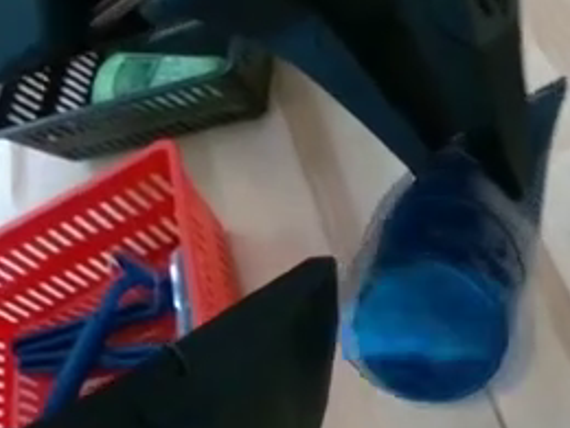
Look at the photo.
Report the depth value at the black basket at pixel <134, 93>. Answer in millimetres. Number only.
376
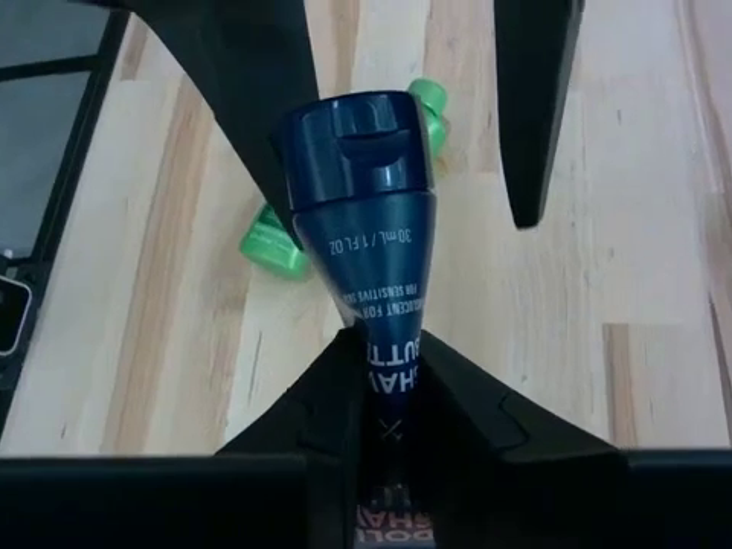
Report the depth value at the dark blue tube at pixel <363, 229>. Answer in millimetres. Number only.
83
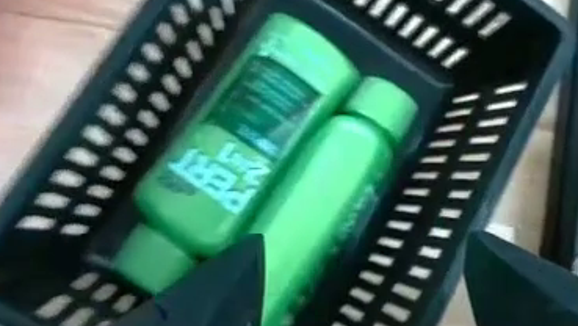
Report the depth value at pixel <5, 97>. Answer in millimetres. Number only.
179
